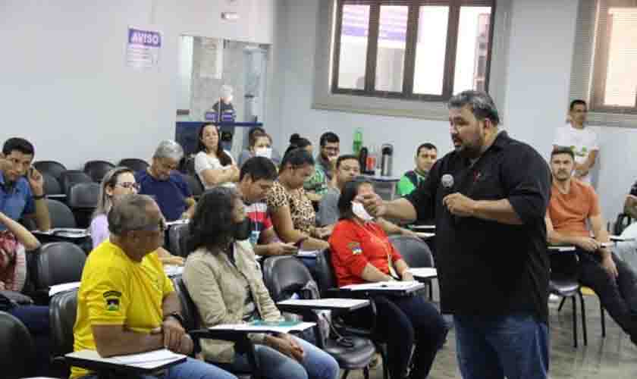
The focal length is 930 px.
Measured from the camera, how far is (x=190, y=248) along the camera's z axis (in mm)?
4105

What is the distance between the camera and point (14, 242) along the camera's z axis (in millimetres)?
4863

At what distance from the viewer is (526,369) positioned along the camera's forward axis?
3.45 m

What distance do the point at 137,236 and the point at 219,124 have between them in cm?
714

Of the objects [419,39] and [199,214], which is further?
[419,39]

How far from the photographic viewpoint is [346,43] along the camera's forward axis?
11.4 metres

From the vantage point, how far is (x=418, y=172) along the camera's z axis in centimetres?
772

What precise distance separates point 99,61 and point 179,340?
19.1ft

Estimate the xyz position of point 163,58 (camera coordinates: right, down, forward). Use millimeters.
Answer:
(-1592, -1343, 9555)

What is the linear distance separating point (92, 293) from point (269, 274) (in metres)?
1.52

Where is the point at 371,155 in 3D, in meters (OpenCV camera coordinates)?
(0.64, -0.41, 11.06)

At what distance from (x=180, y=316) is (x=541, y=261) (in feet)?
4.60

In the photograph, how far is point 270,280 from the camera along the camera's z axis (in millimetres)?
4695

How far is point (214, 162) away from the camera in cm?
793

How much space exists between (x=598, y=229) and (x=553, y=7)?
3.95m

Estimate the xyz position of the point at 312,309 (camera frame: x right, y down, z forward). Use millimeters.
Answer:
(-30, 566, 4383)

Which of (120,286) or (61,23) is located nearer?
(120,286)

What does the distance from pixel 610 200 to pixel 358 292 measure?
18.3 ft

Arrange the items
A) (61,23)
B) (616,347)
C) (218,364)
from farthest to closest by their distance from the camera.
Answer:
1. (61,23)
2. (616,347)
3. (218,364)

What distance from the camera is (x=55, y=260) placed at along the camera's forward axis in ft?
15.5

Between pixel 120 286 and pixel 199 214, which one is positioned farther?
pixel 199 214

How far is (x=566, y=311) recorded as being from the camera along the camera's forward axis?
7645 mm

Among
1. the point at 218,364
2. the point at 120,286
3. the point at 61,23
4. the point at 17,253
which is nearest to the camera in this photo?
the point at 120,286
